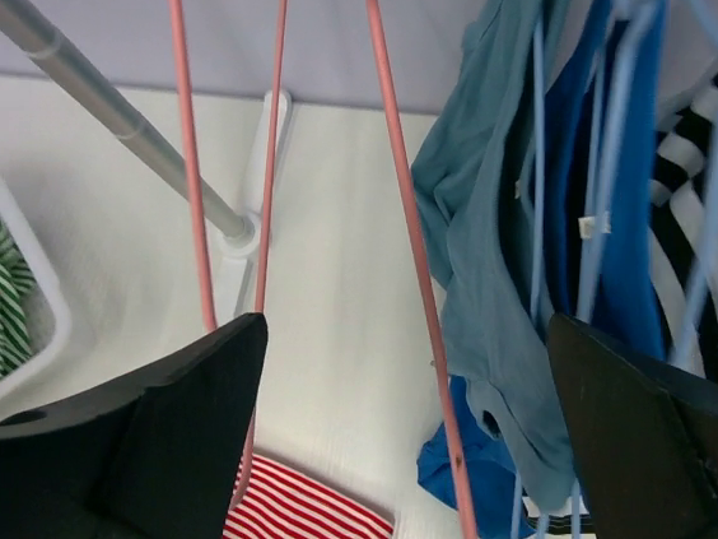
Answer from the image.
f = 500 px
**Question:** is the gripper right of the cloth at (288,515)
Answer yes or no.
**Answer:** Yes.

**Question:** How far is the blue fabric at (495,515) from where the fingertips are, in cm? Round it.
**Answer:** Approximately 40 cm.

**Question:** Which direction, left or right, aligns the end effector with the teal garment at (466,167)?
**Answer:** Looks like right.

**Question:** How far is the cloth at (288,515) in front of your fingers, counting only the direction they point, in cm? Round it.
**Answer:** Around 4 cm to go.

